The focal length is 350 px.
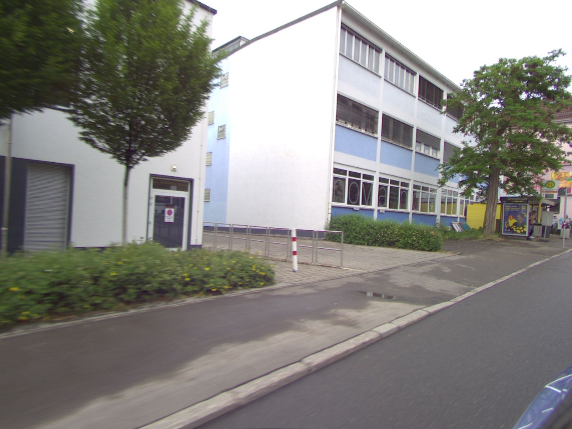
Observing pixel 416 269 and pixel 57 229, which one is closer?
pixel 416 269

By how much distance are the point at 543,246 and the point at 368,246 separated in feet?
30.9

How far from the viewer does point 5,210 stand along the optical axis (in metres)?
8.97

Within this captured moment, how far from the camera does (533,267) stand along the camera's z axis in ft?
33.9

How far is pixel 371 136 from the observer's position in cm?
1907

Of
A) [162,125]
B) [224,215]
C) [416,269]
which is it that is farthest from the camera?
[224,215]

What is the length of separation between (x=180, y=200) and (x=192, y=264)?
288 inches

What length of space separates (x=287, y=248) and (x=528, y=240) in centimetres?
1434

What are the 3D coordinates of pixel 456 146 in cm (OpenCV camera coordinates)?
(1279, -493, 2718)

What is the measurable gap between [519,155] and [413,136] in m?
5.72

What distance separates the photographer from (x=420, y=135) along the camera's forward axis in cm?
2316

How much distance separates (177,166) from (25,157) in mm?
4531

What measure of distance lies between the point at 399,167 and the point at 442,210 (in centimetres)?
1185

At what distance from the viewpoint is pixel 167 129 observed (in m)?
7.38

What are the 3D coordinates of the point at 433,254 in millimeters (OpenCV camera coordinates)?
(4854, 1250, 11926)

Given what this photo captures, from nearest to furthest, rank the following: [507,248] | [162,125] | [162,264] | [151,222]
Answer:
[162,264] → [162,125] → [151,222] → [507,248]

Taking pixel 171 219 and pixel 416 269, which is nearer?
pixel 416 269

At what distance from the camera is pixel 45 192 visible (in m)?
9.92

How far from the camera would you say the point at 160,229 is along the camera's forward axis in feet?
40.7

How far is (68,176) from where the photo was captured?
10.3 m

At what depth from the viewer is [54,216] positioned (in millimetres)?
10112

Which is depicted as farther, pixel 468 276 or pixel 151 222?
pixel 151 222

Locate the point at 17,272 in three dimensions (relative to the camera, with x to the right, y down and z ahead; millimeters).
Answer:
(-3093, 646, 3970)
